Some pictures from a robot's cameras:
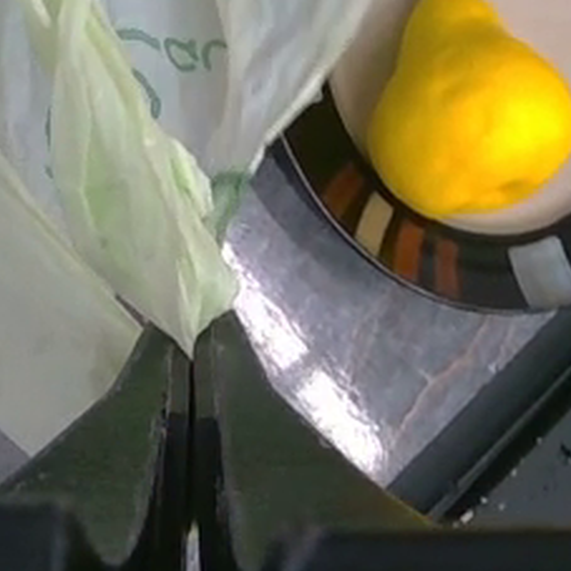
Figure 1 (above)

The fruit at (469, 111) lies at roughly 13.3 inches from the camera.
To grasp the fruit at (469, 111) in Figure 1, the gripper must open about 2.8 inches.
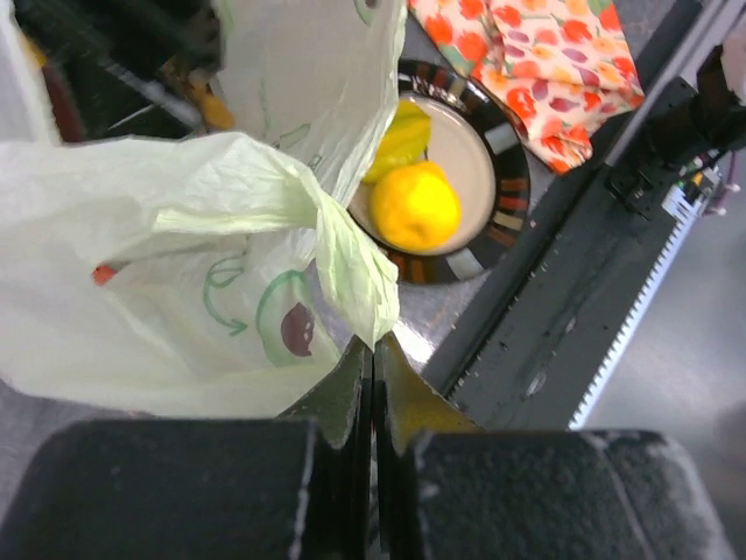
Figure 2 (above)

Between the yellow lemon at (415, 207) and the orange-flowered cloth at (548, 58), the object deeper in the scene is the orange-flowered cloth.
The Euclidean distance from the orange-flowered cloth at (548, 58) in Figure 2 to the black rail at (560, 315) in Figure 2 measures 10.4 inches.
